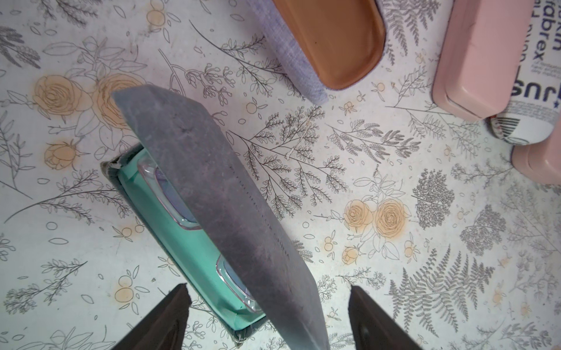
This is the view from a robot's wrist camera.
Q1. Of the surface at [467, 221] and the surface at [320, 290], which has the smaller depth?
A) the surface at [467, 221] B) the surface at [320, 290]
A1. B

Q2. Estimate the camera's range to the surface at [450, 145].
A) 0.460 m B) 0.223 m
A2. B

Q3. Does the surface at [500, 90] sit beyond the 0.4 m mark from the camera?
A) No B) Yes
A3. A

Q4. Can you tell how far the surface at [49, 146] is from the camera?
A) 0.267 m B) 0.140 m
A4. B

Q5. Looking at this photo, what's the depth of the surface at [237, 102]?
A) 0.106 m B) 0.267 m C) 0.168 m
A5. C

Q6. What's the distance to the surface at [334, 126] from the camera position?
A) 0.715 m B) 0.098 m C) 0.368 m D) 0.190 m
A6. D

